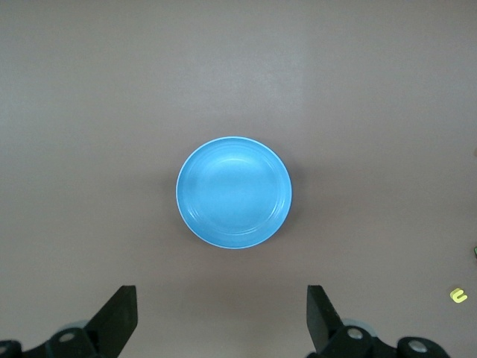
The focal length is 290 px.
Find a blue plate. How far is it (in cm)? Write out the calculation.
Pixel: (234, 186)
Endpoints: (183, 218), (285, 167)
Size in pixels = √((285 - 183)² + (218 - 167)²) = 114 px
Physical size ≈ 19.8 cm
Depth = focal length × physical size / size in pixels = 290 × 19.8 / 114 = 50.4 cm
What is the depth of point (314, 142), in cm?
50.2
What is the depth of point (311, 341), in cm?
57.5
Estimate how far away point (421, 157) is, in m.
0.50
